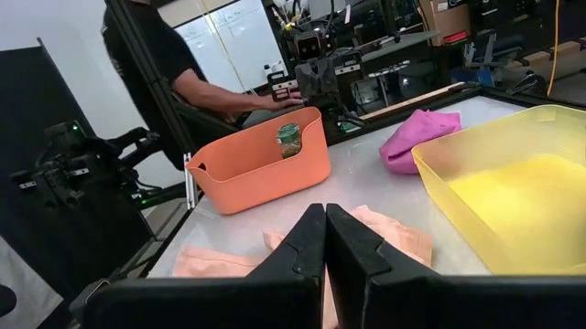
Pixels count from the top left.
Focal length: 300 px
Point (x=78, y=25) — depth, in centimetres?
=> About 241.4 cm
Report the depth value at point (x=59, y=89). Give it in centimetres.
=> About 217.2 cm
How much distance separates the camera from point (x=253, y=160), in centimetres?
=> About 70.8 cm
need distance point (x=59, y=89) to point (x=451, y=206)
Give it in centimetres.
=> About 273.7 cm
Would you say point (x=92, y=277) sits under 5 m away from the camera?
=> Yes
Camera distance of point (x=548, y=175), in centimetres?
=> About 36.3 cm
